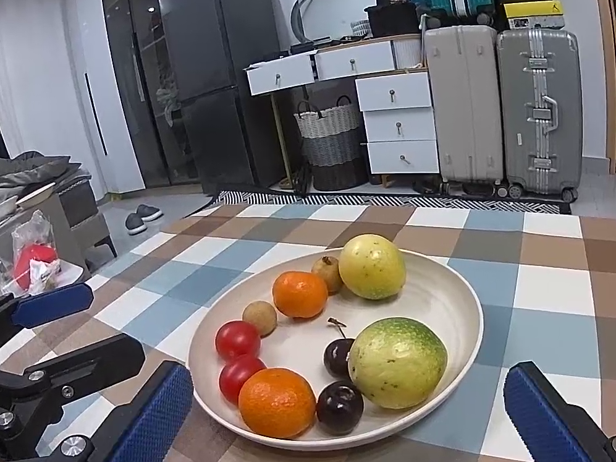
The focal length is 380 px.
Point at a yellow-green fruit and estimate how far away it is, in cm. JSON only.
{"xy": [369, 263], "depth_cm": 26.2}
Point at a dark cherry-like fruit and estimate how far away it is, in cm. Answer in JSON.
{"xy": [338, 403], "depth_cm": 17.3}
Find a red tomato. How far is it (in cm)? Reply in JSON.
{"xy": [236, 372], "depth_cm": 20.0}
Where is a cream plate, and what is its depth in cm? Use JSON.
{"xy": [435, 297], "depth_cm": 26.4}
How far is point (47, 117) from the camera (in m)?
2.28
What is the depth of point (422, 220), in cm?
40.4
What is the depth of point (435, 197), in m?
1.64
